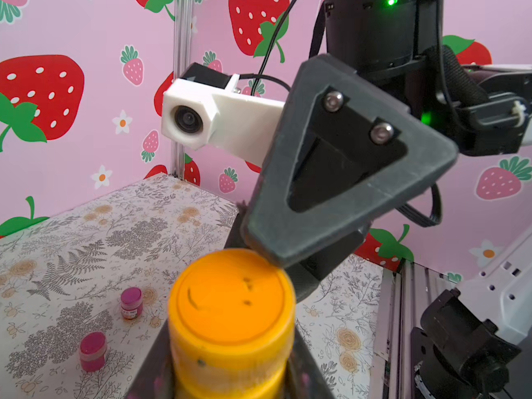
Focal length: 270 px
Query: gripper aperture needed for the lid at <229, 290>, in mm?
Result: It's about 26 mm across.
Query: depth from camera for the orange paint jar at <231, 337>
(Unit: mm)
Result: That's 61 mm.
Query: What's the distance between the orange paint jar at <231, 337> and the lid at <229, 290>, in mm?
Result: I get 11 mm.
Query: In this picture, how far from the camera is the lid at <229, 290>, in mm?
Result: 71 mm, roughly.
